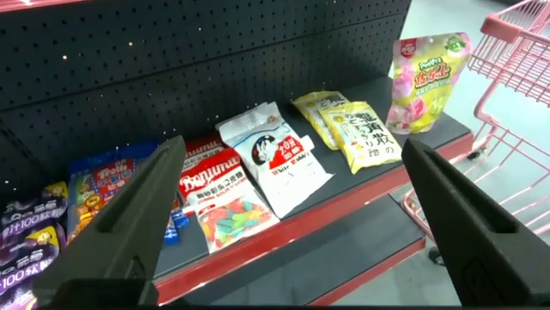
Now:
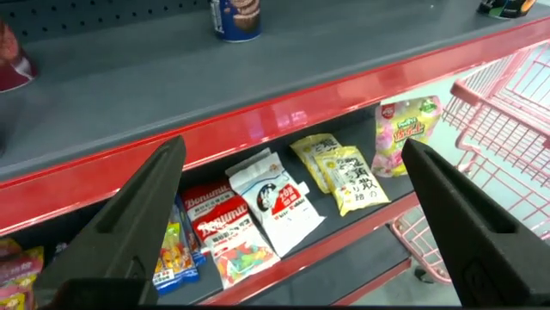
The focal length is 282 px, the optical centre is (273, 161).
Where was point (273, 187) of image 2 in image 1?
[271, 139]
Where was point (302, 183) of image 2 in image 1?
[306, 137]
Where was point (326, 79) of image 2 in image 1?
out of view
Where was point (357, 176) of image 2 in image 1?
[370, 130]
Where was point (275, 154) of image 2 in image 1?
[273, 105]
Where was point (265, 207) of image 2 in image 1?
[262, 161]
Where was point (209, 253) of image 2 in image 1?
[192, 213]
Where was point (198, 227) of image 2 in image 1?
[181, 182]
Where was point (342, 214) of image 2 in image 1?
[353, 172]
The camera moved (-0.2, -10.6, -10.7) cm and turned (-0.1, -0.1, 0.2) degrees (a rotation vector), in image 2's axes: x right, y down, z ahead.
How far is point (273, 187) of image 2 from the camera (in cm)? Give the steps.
Match in image 1: (271, 139)
Lens distortion: small
Corrected for the turn = (271, 139) rotated by (0.1, 0.1, -0.2) degrees = (271, 139)
Shift in y = 139 − 187 = -48 px
Pixels from centre = 139 − 161 = -22 px
Depth = (focal length × move down − pixels from centre × move ahead) ÷ shift = (282 × (-10.6) − (-22) × (-10.7)) ÷ (-48) = (-2989.2 − 235.4) ÷ (-48) = -3224.6 ÷ (-48) = 67.2 cm
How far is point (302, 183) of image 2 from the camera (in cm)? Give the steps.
Match in image 1: (306, 137)
Lens distortion: small
Corrected for the turn = (306, 137) rotated by (0.1, 0.1, -0.2) degrees = (306, 136)
Shift in y = 136 − 183 = -47 px
Pixels from centre = 136 − 161 = -25 px
Depth = (focal length × move down − pixels from centre × move ahead) ÷ shift = (282 × (-10.6) − (-25) × (-10.7)) ÷ (-47) = (-2989.2 − 267.5) ÷ (-47) = -3256.7 ÷ (-47) = 69.3 cm
